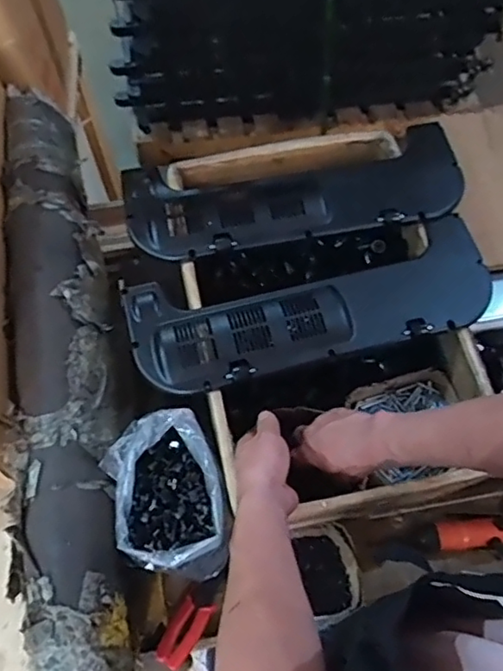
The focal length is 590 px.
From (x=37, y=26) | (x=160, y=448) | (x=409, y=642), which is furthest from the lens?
(x=37, y=26)

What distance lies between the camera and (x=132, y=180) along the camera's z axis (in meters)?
0.866

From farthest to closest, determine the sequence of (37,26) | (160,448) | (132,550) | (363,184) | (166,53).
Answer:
(166,53), (37,26), (363,184), (160,448), (132,550)

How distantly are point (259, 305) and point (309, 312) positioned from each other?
66 mm

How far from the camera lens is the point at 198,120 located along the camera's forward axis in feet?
6.493

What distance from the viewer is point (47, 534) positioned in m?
0.663

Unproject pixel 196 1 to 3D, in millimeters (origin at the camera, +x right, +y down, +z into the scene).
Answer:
(-154, -930, 1669)

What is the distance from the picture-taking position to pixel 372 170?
2.904 ft

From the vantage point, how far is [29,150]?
0.887m

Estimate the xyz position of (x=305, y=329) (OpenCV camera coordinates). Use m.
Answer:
(0.069, -0.008, 0.754)

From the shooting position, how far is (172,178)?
2.831ft

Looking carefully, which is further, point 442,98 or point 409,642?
point 442,98

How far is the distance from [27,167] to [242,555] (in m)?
0.627

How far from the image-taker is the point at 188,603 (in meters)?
0.836

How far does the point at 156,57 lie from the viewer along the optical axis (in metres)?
1.830

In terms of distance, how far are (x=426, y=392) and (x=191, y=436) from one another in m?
0.360

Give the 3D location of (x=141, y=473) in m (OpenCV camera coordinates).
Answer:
(-0.139, 0.174, 0.746)

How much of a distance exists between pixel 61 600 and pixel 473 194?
800mm

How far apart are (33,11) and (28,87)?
0.161m

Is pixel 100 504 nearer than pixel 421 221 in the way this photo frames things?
Yes

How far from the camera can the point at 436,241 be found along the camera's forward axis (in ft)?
2.662

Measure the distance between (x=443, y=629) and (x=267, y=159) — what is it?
69.0 centimetres
